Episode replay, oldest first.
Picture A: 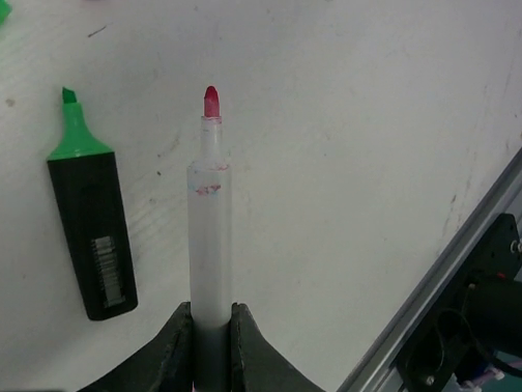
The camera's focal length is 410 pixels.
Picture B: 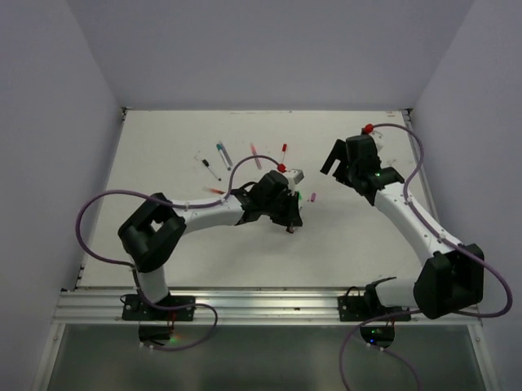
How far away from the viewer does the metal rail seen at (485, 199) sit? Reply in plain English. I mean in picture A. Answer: It's roughly 38.7 centimetres from the lens.
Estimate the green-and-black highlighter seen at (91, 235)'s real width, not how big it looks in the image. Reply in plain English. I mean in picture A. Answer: About 2.6 centimetres across.
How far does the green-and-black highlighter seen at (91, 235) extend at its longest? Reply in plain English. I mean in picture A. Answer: I'd put the green-and-black highlighter seen at (91, 235) at 10.0 centimetres.
